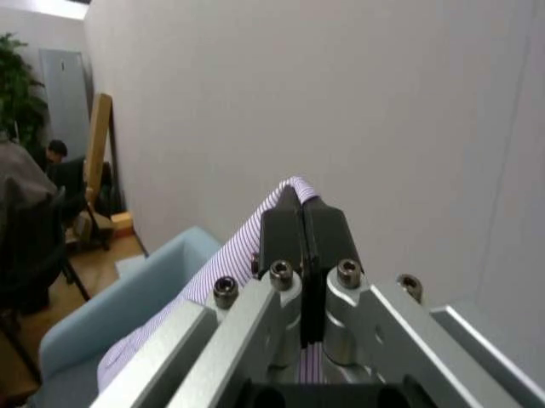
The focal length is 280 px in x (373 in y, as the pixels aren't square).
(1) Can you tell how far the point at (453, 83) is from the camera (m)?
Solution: 0.489m
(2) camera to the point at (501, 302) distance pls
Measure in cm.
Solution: 47.4cm
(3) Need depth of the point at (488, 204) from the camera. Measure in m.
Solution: 0.471m
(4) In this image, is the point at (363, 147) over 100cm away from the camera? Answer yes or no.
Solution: No
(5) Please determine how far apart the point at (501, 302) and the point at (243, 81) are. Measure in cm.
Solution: 87.5cm
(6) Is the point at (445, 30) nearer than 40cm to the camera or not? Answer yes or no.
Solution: No
